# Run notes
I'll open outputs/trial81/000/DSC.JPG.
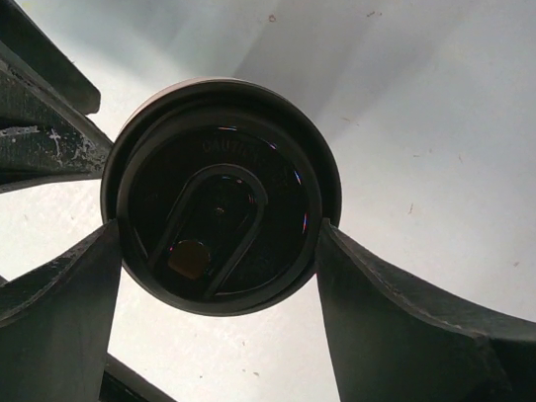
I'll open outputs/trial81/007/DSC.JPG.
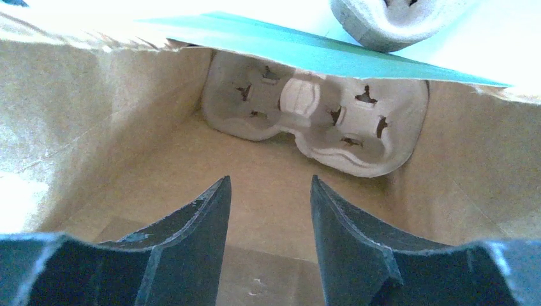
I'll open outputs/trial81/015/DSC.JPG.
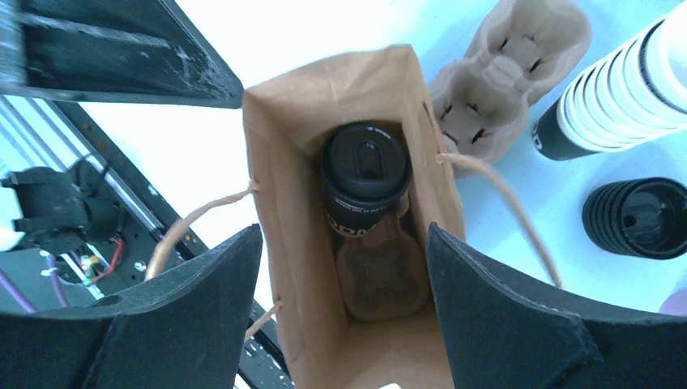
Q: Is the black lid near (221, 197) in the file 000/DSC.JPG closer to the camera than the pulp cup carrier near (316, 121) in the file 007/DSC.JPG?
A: Yep.
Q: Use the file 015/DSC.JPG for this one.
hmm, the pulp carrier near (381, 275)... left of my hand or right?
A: right
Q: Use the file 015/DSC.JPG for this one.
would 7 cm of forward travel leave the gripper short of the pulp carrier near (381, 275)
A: Yep.
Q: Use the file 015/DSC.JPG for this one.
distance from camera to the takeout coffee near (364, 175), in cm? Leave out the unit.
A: 31.0
